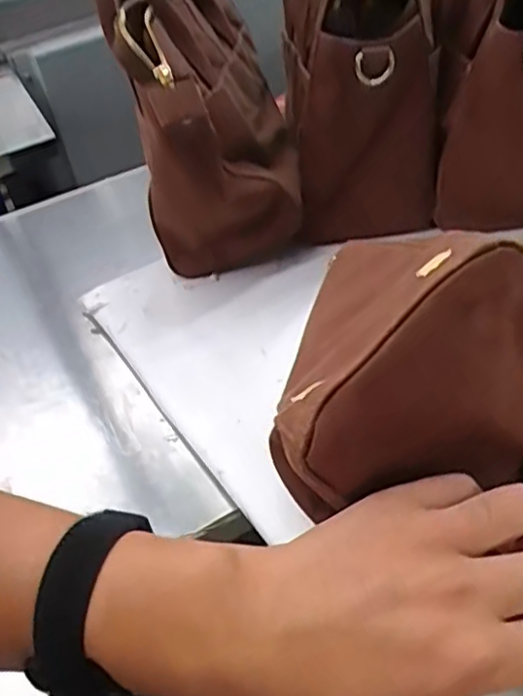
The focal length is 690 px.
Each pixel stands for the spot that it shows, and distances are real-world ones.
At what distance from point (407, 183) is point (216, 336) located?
21.3 centimetres

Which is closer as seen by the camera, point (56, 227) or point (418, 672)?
point (418, 672)

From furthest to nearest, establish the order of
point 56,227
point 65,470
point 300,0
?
1. point 56,227
2. point 300,0
3. point 65,470

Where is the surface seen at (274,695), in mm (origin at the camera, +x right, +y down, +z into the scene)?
(5, 125, 247)

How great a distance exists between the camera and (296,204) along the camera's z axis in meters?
0.59

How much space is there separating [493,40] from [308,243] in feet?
0.72

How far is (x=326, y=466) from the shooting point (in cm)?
26.9

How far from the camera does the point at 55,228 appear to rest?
0.86m

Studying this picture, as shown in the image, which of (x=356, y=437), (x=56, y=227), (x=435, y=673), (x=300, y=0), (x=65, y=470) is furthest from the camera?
(x=56, y=227)

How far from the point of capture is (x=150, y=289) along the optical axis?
61.1cm

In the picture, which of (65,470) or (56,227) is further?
(56,227)

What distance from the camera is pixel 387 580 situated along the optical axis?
0.24 meters

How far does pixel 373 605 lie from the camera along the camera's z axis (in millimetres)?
243

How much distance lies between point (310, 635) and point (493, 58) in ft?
1.43

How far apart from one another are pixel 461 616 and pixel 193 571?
9.8cm

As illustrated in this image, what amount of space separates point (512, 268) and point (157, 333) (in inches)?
14.49

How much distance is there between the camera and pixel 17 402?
0.59 m

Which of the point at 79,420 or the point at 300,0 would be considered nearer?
the point at 79,420

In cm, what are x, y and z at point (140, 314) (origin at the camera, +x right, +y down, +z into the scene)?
(-10.3, -2.8, 59.4)

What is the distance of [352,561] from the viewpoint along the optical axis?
9.96 inches

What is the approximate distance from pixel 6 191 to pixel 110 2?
1.770 ft

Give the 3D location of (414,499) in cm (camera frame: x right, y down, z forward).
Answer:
(6.0, 5.9, 26.9)

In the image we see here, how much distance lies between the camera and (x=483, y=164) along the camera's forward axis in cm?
54.0
